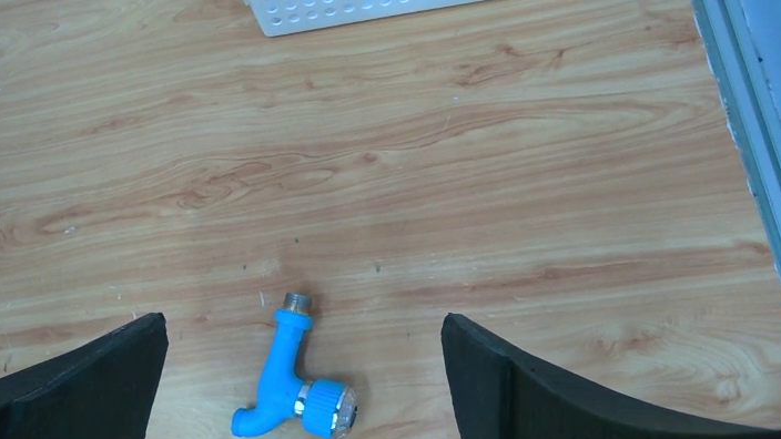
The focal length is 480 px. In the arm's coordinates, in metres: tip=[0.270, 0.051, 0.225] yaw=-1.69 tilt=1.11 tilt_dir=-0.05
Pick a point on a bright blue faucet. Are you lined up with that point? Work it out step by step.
Bright blue faucet: pixel (321, 399)
Going straight down, the gripper lands at: (354, 356)
Gap right in the picture ≈ -0.021 m
Gap up in the picture ≈ -0.030 m
Picture right, in the arm's axes = (cos(yaw), sin(yaw)) = (cos(-1.69), sin(-1.69)) = (-0.119, -0.993)
Picture up, in the arm's axes = (-sin(yaw), cos(yaw)) = (0.993, -0.119)
Move = gap right × picture right + gap up × picture up = -0.021 × (-0.119, -0.993) + (-0.030) × (0.993, -0.119) = (-0.027, 0.024) m
New position = tip + move = (0.270, 0.051) + (-0.027, 0.024) = (0.243, 0.075) m
Length of the move = √((-0.027)² + 0.024²) = 0.036 m
Lined up (within 0.02 m)? 0.036 ≥ 0.02, so no
